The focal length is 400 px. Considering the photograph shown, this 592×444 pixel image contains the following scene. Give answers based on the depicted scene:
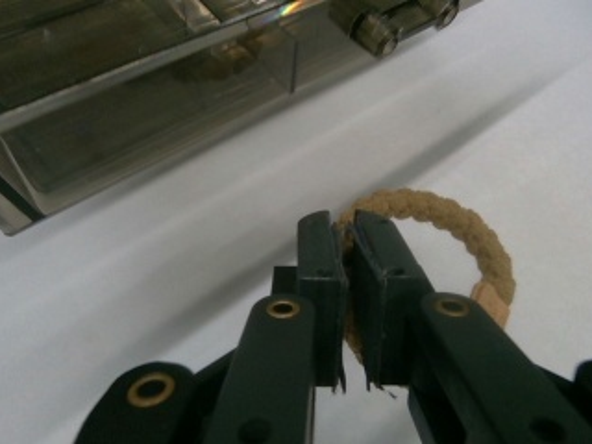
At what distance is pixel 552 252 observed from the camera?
0.17 metres

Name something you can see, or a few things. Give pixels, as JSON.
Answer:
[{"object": "tan braided ring", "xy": [463, 230]}]

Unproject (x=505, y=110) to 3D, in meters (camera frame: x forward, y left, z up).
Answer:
(0.216, -0.114, 0.061)

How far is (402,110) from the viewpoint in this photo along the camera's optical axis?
21.2 cm

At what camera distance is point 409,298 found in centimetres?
7.8

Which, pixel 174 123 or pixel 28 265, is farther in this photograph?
pixel 28 265

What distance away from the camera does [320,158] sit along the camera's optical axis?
193 millimetres

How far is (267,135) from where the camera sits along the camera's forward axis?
0.20m

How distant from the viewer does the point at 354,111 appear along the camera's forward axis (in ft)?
0.69

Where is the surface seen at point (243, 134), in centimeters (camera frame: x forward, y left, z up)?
(19.8, 2.6, 4.3)

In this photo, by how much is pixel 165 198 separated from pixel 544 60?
0.23 metres

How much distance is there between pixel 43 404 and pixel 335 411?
9.9cm

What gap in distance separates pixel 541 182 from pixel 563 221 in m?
0.02

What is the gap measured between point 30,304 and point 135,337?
0.143 feet

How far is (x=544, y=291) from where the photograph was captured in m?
0.16

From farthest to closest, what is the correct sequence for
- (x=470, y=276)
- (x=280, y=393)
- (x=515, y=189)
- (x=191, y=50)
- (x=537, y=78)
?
(x=537, y=78) > (x=515, y=189) > (x=470, y=276) > (x=191, y=50) > (x=280, y=393)

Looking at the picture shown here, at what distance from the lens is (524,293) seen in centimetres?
16.2

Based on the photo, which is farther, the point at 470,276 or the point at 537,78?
the point at 537,78
